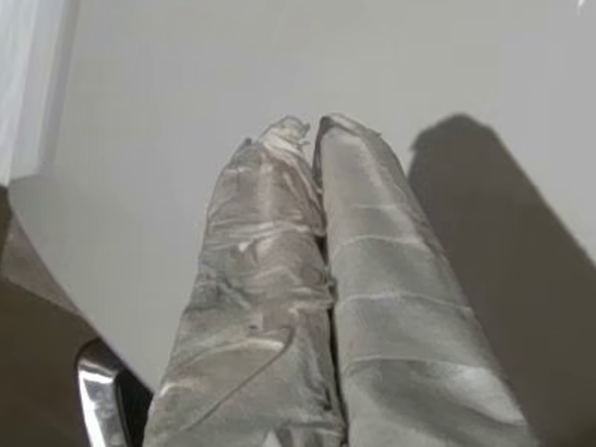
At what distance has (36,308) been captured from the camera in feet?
3.520

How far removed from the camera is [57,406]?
90.0 cm

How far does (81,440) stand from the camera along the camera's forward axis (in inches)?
33.88

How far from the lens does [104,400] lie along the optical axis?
0.769m

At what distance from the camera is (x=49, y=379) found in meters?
0.942
